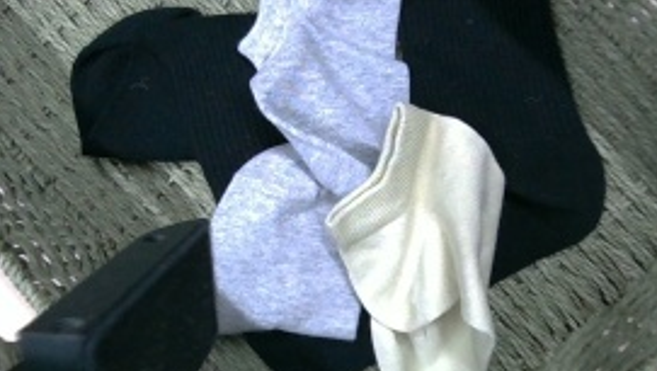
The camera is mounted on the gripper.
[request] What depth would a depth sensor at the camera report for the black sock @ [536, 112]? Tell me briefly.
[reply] About 0.235 metres.
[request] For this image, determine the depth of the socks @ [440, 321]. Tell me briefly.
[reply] 0.226 metres, roughly.
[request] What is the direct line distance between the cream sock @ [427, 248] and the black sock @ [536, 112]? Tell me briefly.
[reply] Best guess: 0.083 metres.
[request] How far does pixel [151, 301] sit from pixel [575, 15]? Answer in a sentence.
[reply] My estimate is 0.239 metres.
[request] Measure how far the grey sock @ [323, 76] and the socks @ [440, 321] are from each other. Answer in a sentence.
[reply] The distance is about 0.119 metres.
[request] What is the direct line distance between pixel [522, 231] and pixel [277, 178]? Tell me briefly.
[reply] Just about 0.113 metres.
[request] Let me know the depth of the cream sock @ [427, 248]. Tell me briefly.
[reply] 0.218 metres from the camera.
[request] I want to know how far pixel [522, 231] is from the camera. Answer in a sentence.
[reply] It's 0.233 metres away.
